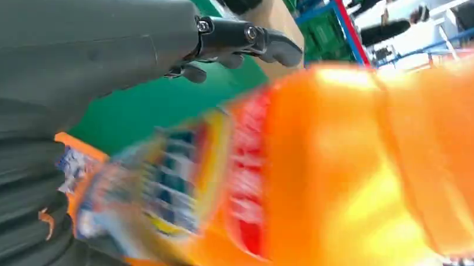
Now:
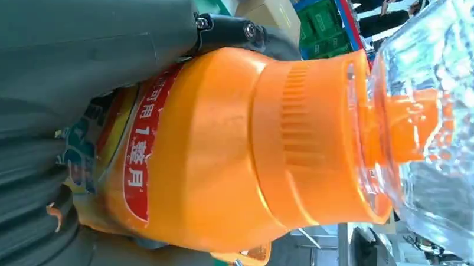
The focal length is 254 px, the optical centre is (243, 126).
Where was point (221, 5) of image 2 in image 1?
hidden
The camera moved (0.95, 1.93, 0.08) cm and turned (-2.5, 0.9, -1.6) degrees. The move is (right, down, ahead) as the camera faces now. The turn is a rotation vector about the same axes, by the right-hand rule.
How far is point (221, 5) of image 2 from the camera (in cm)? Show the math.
Match in image 1: hidden, so can't triangulate
Depth by eye ≈ 71.5 cm
